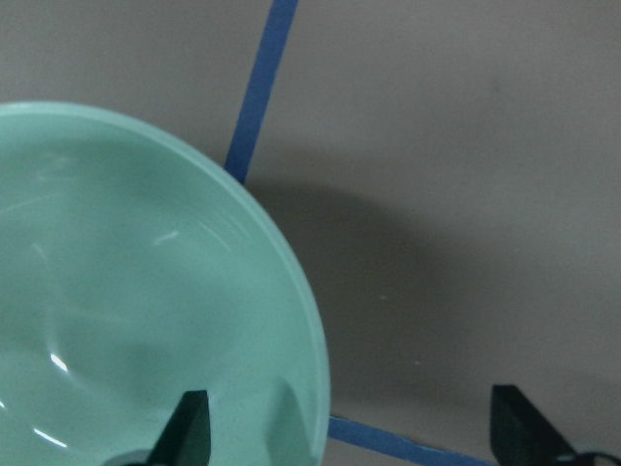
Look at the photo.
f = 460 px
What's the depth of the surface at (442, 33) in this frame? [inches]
around 7.0 inches
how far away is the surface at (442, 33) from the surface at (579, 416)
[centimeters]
around 16.5 centimeters
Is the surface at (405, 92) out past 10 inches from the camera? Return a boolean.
false
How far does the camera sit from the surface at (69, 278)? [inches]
around 7.0 inches
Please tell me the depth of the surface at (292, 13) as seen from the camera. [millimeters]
around 180 millimeters
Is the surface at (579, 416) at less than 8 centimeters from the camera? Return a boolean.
false
